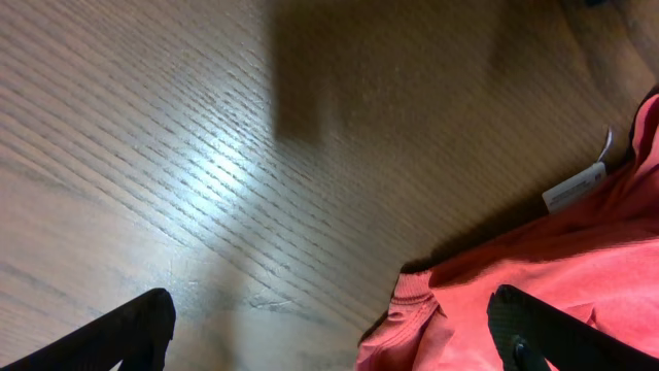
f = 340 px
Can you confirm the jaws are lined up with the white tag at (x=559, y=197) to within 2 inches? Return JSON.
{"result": false}
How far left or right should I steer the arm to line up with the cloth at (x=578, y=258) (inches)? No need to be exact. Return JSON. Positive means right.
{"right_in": 4}
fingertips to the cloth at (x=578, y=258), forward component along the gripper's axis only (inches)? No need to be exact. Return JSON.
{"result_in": 2}
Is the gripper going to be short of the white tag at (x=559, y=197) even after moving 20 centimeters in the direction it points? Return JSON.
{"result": false}
